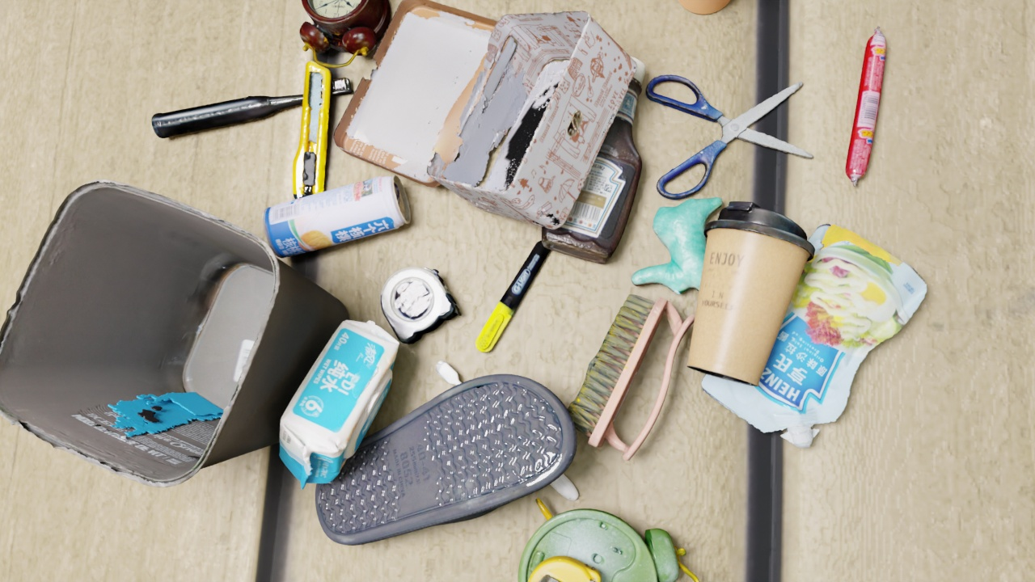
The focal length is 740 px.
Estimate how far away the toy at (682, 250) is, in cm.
68.7
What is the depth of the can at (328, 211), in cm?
72.8
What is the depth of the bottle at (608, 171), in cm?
70.4
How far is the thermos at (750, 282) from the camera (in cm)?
63.2
